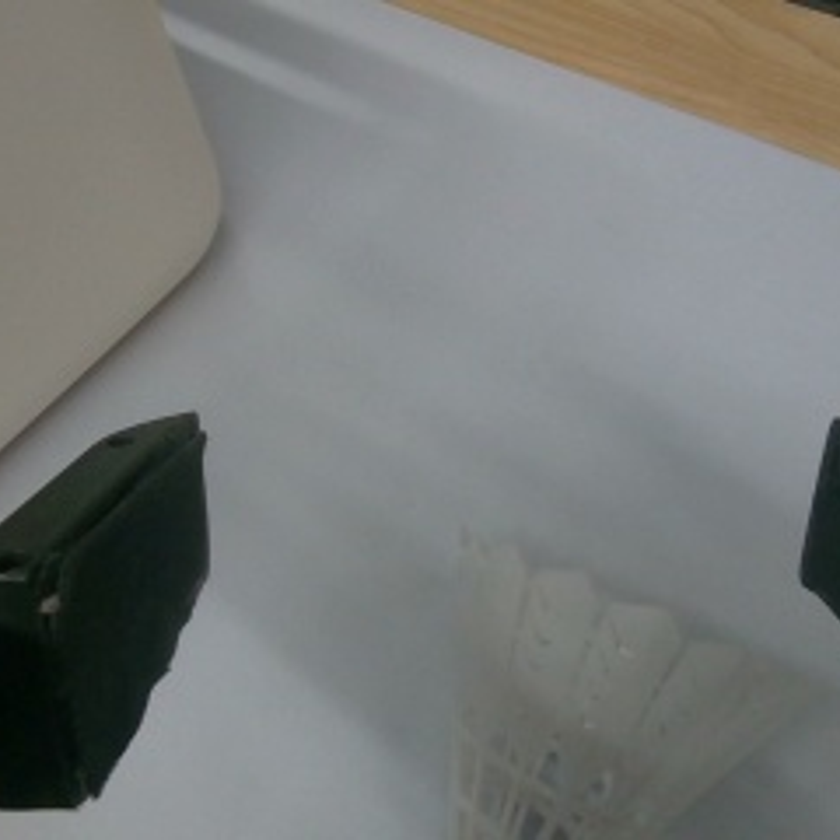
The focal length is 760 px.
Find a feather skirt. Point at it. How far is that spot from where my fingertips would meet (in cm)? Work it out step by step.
Where the fingertips would meet: at (489, 463), depth ~ 11.2 cm
Feather skirt: at (600, 698), depth ~ 15.6 cm
Ahead = object depth - fingertip depth = 15.6 - 11.2 = 4.4 cm
Right of the fingertips ~ 2.6 cm
Down from the fingertips ~ 5.1 cm
Total distance = sqrt(ahead**2 + right**2 + down**2) = sqrt(4.4**2 + 2.6**2 + 5.1**2) = 7.2 cm
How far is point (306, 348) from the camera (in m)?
0.207
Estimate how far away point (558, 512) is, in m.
0.179
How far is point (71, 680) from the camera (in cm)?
6.5
